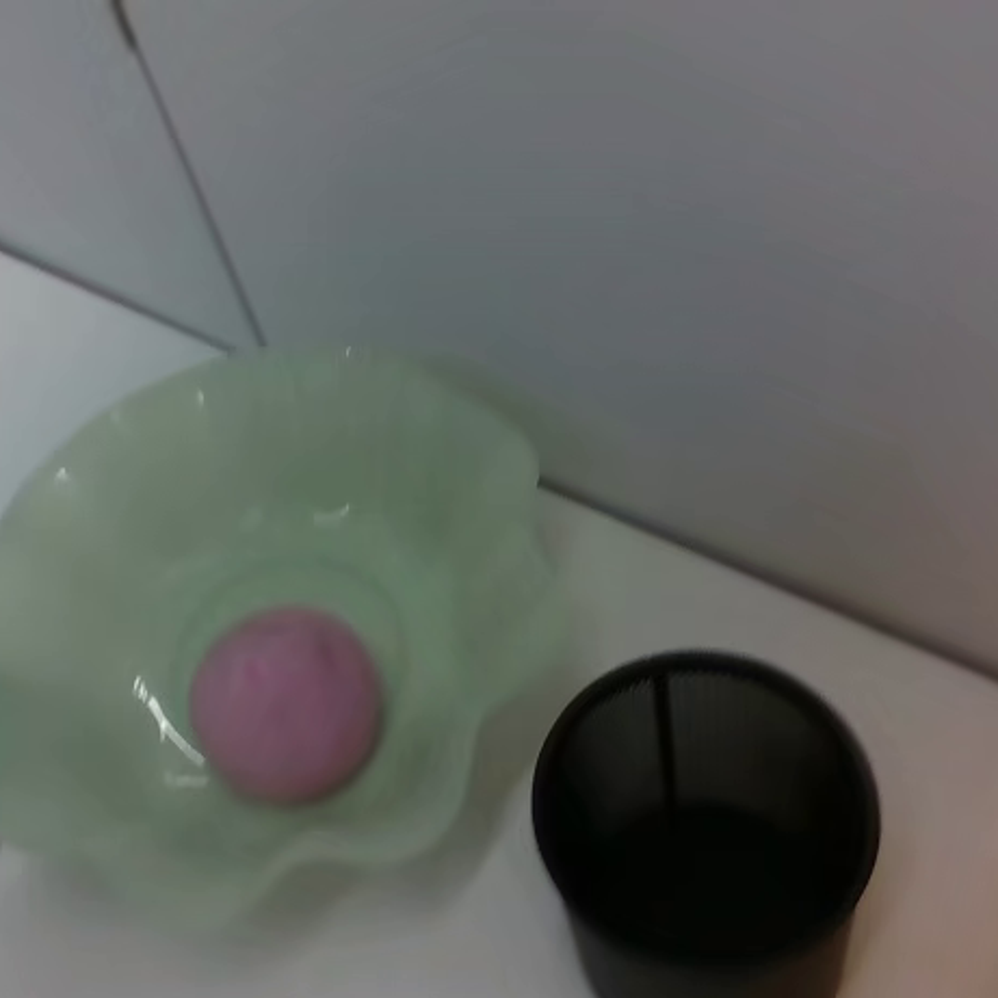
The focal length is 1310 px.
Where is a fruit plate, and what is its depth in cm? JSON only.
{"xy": [340, 486], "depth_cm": 51.0}
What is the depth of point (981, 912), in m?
0.389
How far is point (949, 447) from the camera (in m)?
0.352
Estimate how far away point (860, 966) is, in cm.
38.9
